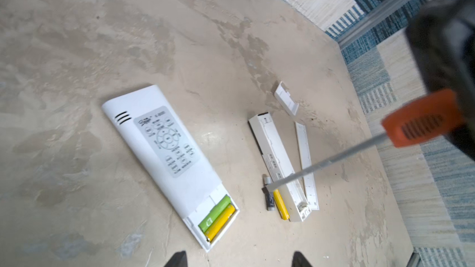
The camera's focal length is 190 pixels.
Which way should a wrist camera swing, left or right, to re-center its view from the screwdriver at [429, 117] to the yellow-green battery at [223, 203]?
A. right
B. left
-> B
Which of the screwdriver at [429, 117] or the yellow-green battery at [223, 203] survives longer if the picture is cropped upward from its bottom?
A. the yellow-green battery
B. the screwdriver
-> B
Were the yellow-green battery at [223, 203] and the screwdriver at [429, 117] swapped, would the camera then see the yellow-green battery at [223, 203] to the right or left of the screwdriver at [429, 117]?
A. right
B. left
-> A
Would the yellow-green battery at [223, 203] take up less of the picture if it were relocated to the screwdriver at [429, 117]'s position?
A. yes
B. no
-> B
